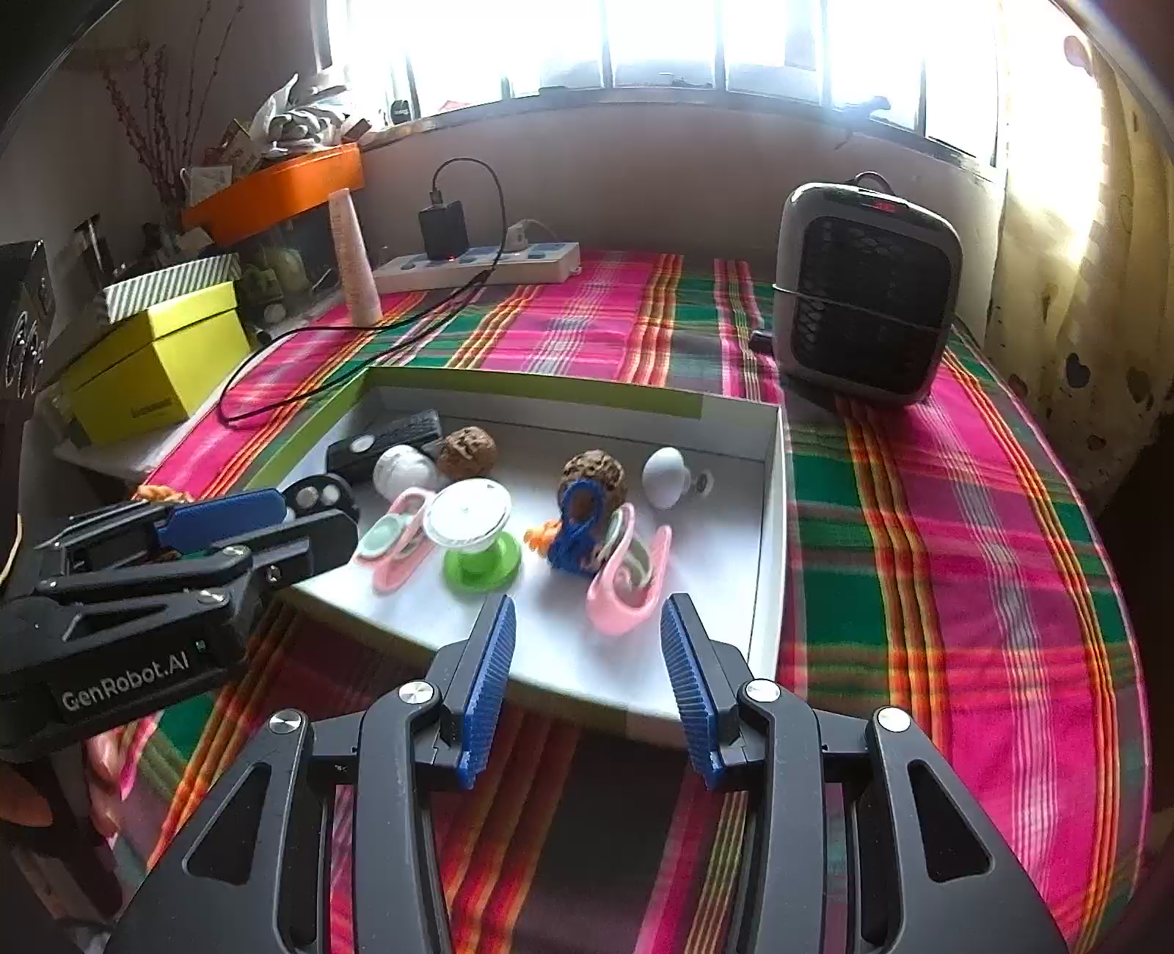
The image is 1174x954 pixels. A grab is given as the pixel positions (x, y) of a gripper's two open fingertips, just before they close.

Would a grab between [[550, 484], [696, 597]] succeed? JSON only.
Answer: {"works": true}

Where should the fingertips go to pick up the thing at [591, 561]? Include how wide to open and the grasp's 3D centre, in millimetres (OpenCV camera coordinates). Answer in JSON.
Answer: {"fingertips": [[541, 495], [685, 619]], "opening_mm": 85, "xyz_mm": [9, 23, 179]}

